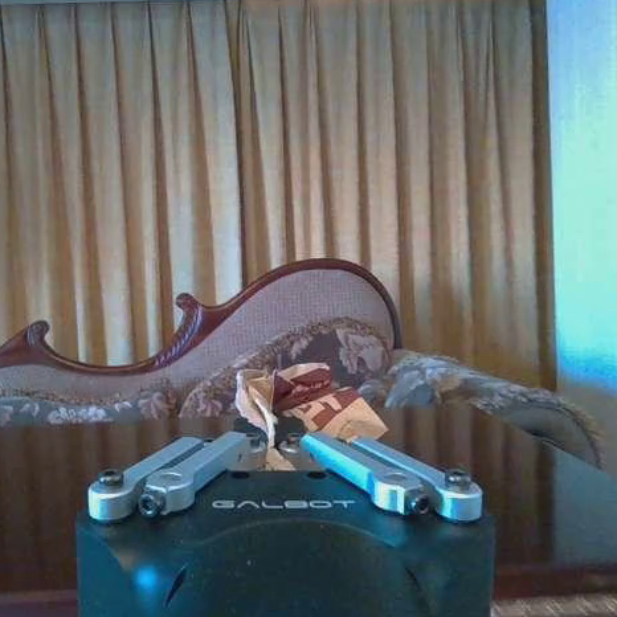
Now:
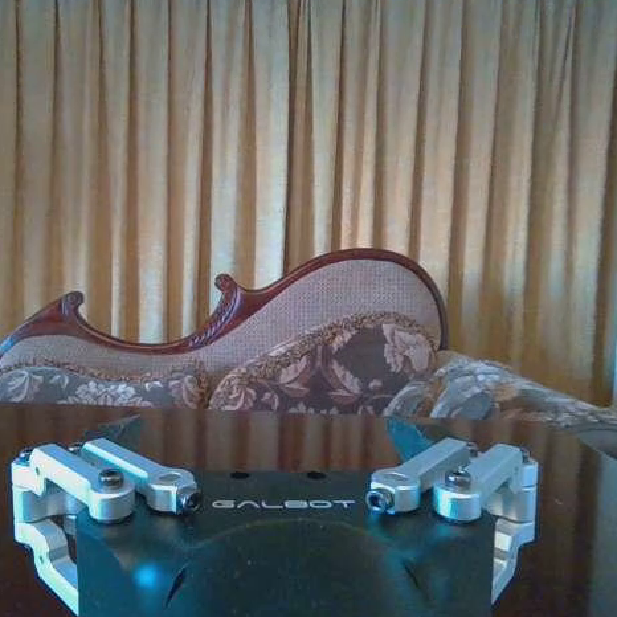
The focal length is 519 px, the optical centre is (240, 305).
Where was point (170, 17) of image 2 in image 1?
[115, 51]
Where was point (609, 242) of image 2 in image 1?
[543, 237]
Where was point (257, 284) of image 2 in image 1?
[217, 300]
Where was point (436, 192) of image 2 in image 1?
[381, 201]
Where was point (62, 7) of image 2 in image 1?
[9, 45]
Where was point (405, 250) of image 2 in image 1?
[357, 258]
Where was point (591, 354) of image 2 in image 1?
[536, 342]
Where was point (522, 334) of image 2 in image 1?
[472, 328]
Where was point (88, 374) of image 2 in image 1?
[57, 400]
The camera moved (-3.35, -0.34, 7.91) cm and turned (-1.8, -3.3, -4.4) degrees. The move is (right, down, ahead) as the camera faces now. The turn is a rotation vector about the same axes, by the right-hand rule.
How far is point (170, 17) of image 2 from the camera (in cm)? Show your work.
In image 1: (115, 51)
Lens distortion: small
Corrected for the turn = (115, 51) rotated by (1.8, 3.3, 4.4) degrees = (165, 26)
Shift in y = 26 - 17 = 9 px, too small to triangulate
Depth ≈ 235.8 cm
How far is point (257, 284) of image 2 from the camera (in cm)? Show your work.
In image 1: (217, 300)
Lens distortion: small
Corrected for the turn = (217, 300) rotated by (1.8, 3.3, 4.4) degrees = (248, 283)
Shift in x = 248 - 257 = -9 px, too small to triangulate
Depth ≈ 242.0 cm
